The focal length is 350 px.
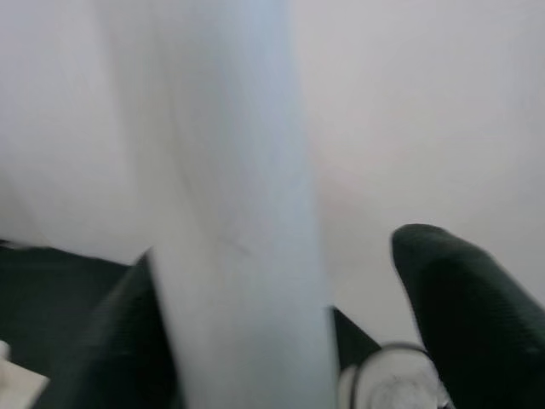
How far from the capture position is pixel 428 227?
91mm

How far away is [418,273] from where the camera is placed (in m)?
0.085

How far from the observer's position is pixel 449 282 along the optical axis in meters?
0.074

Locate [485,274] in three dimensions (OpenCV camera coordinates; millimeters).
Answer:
(41, 14, 67)

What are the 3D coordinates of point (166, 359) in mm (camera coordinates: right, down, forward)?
(-21, 30, 68)

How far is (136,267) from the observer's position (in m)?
0.069

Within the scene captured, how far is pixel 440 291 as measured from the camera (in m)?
0.076

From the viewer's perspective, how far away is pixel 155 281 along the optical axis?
2.69 inches

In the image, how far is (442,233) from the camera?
0.278 ft

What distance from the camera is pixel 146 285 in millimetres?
66

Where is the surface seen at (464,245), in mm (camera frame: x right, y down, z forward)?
(41, 9, 75)

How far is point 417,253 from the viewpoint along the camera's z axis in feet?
0.281
